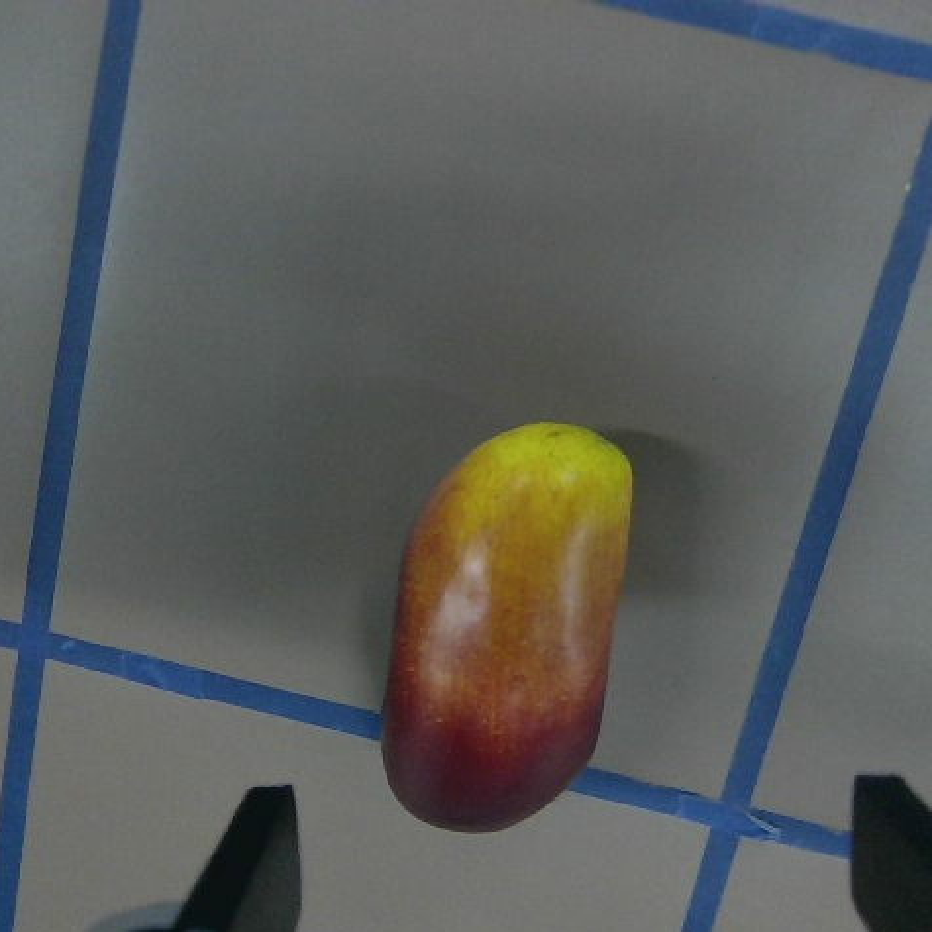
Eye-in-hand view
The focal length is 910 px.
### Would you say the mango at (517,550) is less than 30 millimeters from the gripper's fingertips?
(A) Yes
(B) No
B

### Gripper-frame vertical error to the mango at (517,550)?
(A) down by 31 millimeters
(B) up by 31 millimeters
B

